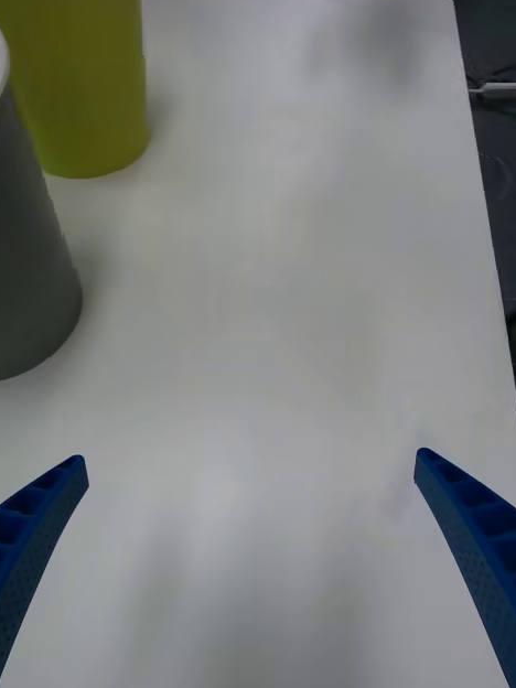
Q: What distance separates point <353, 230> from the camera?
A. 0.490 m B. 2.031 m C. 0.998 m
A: A
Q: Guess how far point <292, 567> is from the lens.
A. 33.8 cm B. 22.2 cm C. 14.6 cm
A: A
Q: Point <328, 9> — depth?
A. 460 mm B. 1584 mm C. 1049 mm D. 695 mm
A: D
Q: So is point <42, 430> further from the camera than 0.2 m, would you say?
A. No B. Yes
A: B
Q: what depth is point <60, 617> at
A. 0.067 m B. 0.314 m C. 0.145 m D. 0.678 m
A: B
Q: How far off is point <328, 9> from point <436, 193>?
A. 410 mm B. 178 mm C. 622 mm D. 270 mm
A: A
